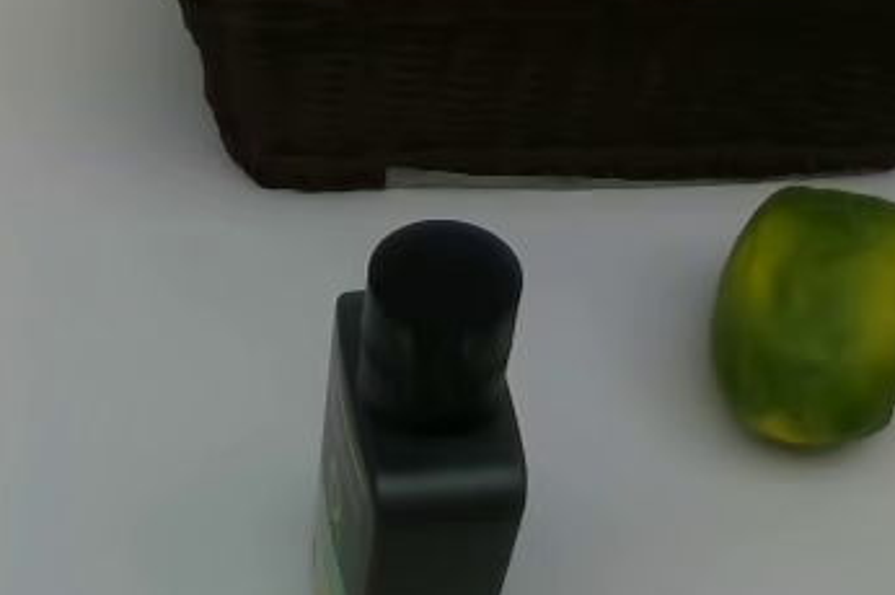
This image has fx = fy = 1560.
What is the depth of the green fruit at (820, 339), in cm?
44.9
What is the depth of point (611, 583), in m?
0.44
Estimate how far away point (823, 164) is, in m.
0.53
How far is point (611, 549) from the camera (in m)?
0.45
